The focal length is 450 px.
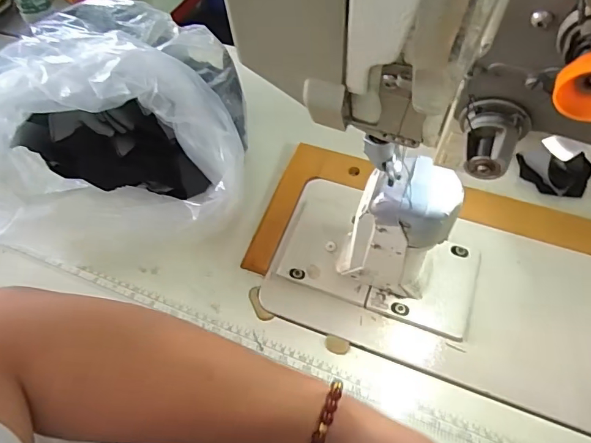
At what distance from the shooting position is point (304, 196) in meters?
0.548

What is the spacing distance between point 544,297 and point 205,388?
14.31 inches

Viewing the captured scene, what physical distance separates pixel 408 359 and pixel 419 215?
0.617ft

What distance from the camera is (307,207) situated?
1.769ft

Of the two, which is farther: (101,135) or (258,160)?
(258,160)

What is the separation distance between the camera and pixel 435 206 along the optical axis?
1.089 ft

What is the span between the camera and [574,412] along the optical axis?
0.424 meters

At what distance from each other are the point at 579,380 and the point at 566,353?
0.025 m

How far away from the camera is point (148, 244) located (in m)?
0.519

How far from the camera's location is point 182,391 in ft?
0.907

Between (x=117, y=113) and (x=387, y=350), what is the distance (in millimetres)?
391

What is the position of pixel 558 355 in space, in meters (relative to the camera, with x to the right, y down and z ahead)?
(0.252, 0.127, 0.449)

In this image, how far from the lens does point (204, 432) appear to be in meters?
0.285

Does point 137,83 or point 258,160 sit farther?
point 258,160

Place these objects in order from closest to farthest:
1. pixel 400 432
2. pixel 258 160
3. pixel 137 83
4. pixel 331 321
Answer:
1. pixel 400 432
2. pixel 137 83
3. pixel 331 321
4. pixel 258 160

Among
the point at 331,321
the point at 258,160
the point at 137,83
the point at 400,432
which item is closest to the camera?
the point at 400,432

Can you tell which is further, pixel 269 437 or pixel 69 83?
pixel 69 83

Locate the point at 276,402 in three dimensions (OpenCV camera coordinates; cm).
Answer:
(-1.3, 11.8, 30.3)

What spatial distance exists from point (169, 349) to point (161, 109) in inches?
10.09

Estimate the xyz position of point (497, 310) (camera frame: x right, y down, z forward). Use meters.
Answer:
(0.202, 0.088, 0.467)

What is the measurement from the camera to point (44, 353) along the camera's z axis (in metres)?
0.248

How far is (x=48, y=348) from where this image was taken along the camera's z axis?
0.817ft

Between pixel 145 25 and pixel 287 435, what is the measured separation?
0.492 m
